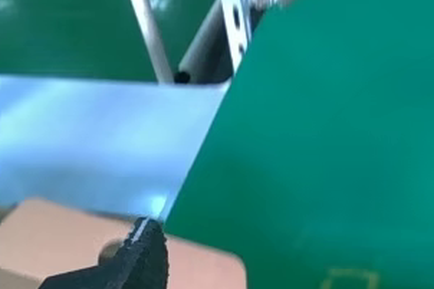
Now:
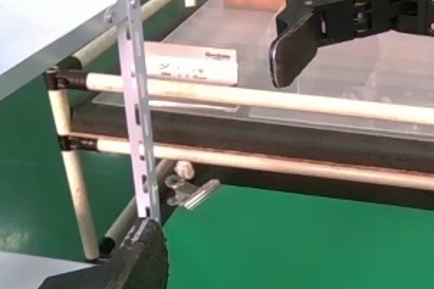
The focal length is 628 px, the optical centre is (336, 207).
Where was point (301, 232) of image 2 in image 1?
[424, 16]
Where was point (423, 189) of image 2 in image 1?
out of view
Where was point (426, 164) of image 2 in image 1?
out of view
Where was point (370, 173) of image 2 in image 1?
out of view
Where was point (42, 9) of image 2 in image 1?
out of view
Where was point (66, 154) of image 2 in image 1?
out of view
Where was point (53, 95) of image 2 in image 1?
out of view
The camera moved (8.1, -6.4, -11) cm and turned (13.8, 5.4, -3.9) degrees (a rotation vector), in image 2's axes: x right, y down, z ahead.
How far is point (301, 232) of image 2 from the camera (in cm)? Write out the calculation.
In image 1: (424, 16)
Lens distortion: small
With the camera's turn undone = (424, 16) rotated by (-13.8, -5.4, 3.9) degrees = (369, 178)
Disparity in x = 369 - 301 = 68 px
Pixels from centre = 369 - 336 = 33 px
Depth = (focal length * move right - pixels from centre * move ahead) / disparity = (628 * 8.1 - 33 * (-11)) / 68 = (5086.8 - (-363)) / 68 = 5449.8 / 68 = 80.1 cm
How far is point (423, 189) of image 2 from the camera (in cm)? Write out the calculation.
In image 1: out of view, so can't triangulate
Depth by eye ≈ 107.7 cm
